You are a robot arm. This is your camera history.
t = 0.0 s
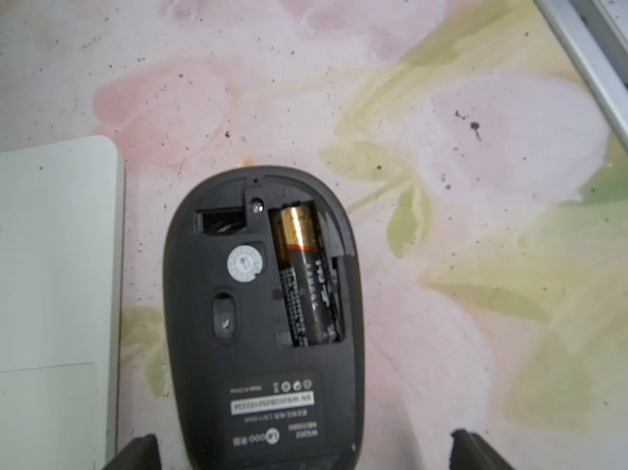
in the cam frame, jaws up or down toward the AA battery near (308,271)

up

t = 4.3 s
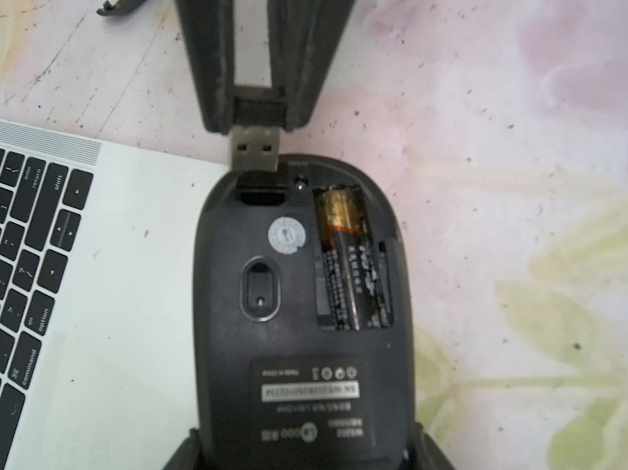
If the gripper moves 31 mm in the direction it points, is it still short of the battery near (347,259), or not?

no

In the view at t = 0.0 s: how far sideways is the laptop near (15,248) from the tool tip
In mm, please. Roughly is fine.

left: 113

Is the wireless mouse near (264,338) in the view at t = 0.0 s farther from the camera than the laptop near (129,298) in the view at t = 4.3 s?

no

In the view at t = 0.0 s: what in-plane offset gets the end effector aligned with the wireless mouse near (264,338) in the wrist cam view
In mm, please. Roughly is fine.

left: 12; up: 19

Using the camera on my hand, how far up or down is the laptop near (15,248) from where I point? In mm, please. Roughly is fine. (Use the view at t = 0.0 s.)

up: 23

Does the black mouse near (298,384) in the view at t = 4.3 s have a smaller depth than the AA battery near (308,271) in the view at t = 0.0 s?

yes

